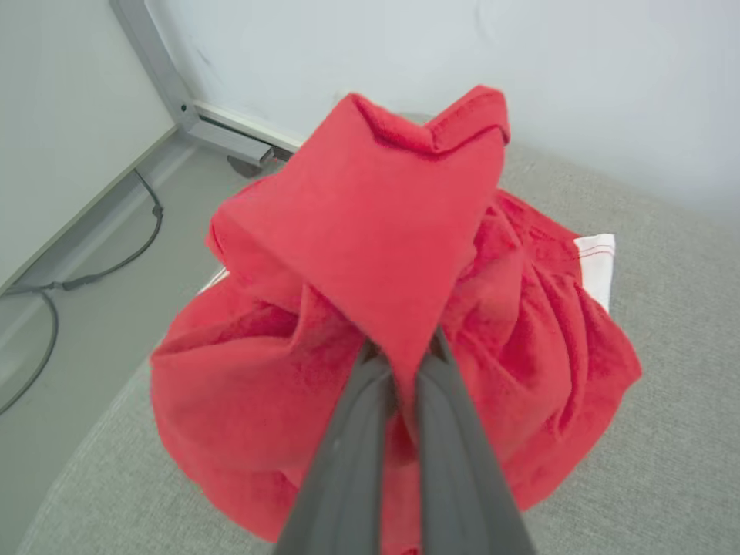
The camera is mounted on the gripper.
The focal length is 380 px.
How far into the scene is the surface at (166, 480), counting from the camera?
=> around 20.7cm
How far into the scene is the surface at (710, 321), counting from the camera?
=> around 21.7cm
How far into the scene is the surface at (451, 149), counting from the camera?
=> around 12.5cm
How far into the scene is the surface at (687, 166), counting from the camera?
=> around 37.2cm
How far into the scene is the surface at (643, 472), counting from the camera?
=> around 17.9cm
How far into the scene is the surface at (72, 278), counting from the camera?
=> around 66.0cm
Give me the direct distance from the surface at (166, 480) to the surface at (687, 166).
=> around 53.6cm
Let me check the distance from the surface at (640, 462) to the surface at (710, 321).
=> around 10.9cm
